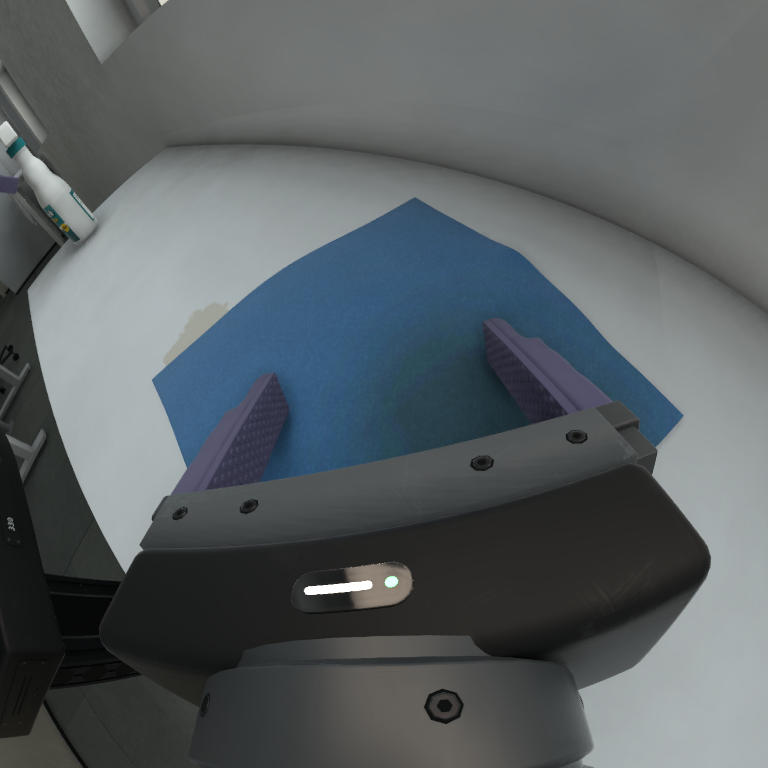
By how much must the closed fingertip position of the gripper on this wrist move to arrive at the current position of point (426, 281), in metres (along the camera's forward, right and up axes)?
(0.033, 0.028, 0.056)

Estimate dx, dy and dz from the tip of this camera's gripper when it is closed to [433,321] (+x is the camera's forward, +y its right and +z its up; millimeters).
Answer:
(19, 30, 27)

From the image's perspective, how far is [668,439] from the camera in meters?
0.147

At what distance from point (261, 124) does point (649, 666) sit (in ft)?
1.968

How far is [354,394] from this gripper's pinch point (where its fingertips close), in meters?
0.022

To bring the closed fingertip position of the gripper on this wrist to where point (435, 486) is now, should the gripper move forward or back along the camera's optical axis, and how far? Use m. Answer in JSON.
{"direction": "back", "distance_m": 0.120}

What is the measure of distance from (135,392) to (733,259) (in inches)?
18.00

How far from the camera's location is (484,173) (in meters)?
0.260

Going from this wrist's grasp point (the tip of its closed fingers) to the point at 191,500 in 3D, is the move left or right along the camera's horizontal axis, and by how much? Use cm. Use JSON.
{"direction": "left", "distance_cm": 4.7}

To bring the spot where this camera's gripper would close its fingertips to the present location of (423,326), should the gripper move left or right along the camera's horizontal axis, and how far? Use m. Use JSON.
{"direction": "right", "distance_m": 0.024}

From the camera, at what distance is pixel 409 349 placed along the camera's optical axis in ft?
0.652

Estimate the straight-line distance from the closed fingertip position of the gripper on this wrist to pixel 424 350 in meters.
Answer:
0.028

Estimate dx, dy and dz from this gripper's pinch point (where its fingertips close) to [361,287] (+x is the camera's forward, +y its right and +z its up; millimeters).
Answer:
(40, -13, 53)

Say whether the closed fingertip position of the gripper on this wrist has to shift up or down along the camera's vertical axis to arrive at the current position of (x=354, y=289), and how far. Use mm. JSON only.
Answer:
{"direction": "up", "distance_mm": 52}

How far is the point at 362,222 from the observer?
25.9cm

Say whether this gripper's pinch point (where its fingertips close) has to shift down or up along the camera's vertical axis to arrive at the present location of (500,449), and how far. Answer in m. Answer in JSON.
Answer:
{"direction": "down", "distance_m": 0.022}

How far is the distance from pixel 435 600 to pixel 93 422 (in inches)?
12.18

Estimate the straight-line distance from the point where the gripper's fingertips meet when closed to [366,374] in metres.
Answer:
0.014

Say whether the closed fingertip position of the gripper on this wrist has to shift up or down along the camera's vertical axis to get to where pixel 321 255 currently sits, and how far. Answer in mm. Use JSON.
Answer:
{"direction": "up", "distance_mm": 85}

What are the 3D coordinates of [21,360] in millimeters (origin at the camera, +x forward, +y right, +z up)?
(1986, -3174, 206)
